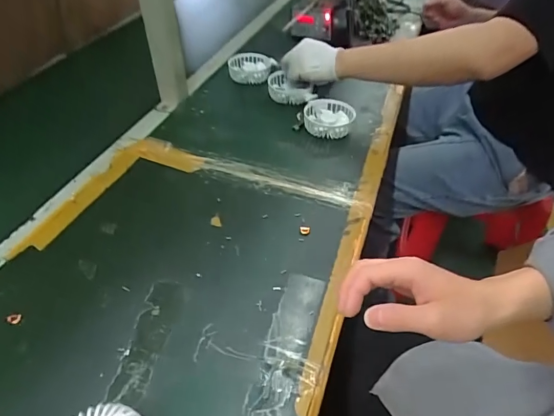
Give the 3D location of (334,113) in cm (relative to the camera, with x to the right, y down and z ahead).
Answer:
(10.3, -16.8, 72.0)

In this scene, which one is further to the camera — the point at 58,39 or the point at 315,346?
the point at 58,39

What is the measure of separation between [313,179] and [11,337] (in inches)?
16.96

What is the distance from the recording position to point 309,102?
752mm

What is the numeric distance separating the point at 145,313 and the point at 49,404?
118 millimetres

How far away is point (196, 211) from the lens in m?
0.57

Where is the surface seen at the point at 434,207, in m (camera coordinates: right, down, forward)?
(0.367, -0.002, 0.942)

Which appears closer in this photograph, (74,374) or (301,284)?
(74,374)

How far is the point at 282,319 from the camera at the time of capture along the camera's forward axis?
0.45 m

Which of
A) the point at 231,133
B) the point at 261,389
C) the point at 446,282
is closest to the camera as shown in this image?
the point at 446,282

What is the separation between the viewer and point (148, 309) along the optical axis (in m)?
0.45

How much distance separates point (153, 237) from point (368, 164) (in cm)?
35.3

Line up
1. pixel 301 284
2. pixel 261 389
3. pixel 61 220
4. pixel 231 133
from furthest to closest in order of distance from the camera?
pixel 231 133
pixel 61 220
pixel 301 284
pixel 261 389

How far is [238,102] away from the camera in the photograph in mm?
809

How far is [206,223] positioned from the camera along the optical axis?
555mm

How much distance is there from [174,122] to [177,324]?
40.1 centimetres

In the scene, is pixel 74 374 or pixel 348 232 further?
pixel 348 232

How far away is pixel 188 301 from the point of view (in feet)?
1.51

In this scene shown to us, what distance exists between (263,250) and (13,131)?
822 mm

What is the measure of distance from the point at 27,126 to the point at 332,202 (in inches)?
32.40

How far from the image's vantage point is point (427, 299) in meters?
0.34

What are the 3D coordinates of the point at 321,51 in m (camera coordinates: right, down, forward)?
(0.087, -0.304, 0.785)

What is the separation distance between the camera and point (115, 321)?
442mm
